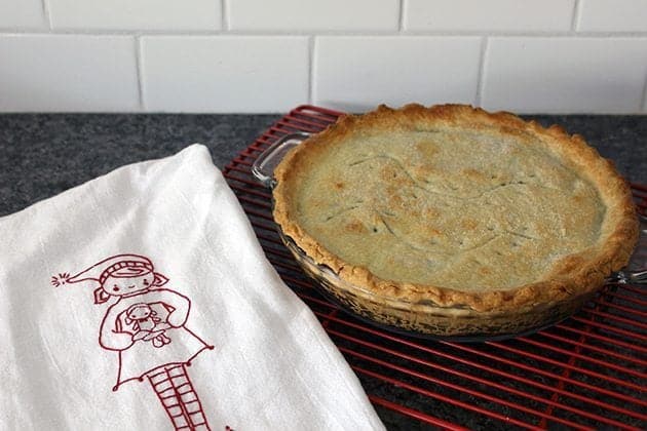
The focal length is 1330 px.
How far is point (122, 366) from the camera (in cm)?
84.8
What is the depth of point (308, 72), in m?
1.184
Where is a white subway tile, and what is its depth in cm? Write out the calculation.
Location: (395, 71)
Edge pixels: (315, 73), (478, 67)
Apparent span = √((478 - 315)² + (73 - 67)²) = 163 px
Physical span ≈ 14.4 cm
Depth = focal length × physical span / apparent span = 1330 × 14.4 / 163 = 117.5 cm
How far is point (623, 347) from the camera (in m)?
0.909
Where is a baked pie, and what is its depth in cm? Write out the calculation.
Location: (455, 219)
Edge pixels: (273, 197), (637, 234)
Apparent span = √((637 - 273)² + (234 - 197)²) = 366 px
Physical span ≈ 26.4 cm
Depth = focal length × physical span / apparent span = 1330 × 26.4 / 366 = 95.9 cm
